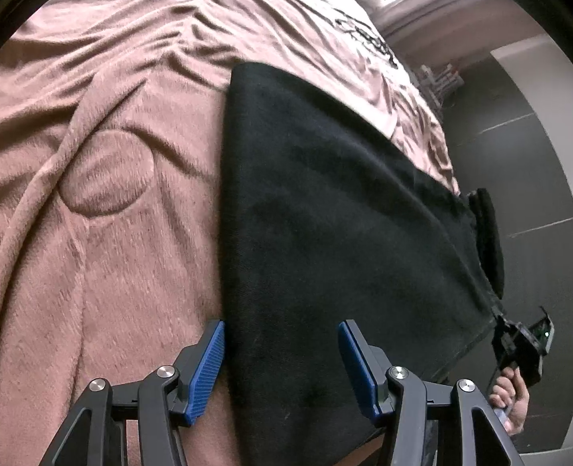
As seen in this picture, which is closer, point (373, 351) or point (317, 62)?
point (373, 351)

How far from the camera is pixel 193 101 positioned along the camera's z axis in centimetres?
14.1

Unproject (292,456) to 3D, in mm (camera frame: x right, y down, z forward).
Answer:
(4, 119, 92)

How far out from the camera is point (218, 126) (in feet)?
0.483

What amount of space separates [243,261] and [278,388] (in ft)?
0.216

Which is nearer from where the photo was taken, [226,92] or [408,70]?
[226,92]

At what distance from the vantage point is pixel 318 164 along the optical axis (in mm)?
162

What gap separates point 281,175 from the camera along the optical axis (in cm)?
14.2

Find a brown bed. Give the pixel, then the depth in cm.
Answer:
(91,230), 8.9 cm

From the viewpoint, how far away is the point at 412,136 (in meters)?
0.443

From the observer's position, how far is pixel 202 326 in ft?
0.365

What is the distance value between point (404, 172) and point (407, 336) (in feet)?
0.517

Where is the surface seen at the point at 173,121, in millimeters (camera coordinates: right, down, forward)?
(-68, -70, 129)

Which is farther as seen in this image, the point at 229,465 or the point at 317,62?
the point at 317,62

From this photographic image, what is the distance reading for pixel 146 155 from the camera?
0.116m

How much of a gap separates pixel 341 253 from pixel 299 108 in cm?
11.0

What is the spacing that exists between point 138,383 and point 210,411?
0.053 metres

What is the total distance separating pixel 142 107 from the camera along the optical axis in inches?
4.71
